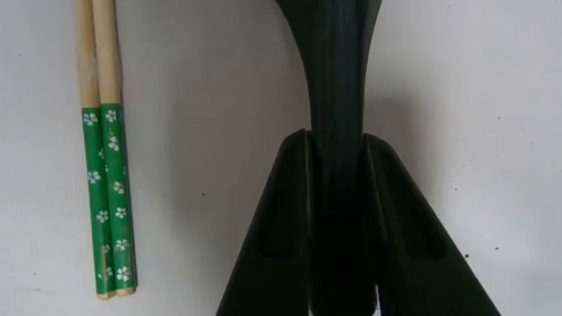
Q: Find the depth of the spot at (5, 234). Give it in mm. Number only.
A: 152
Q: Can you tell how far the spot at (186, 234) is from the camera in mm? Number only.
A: 151
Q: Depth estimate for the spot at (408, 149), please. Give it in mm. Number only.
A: 147
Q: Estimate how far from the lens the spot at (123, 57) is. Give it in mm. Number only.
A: 149
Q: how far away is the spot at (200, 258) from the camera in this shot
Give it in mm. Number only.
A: 151
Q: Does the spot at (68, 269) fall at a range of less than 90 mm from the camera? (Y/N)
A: N.
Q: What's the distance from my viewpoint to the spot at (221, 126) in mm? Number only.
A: 149
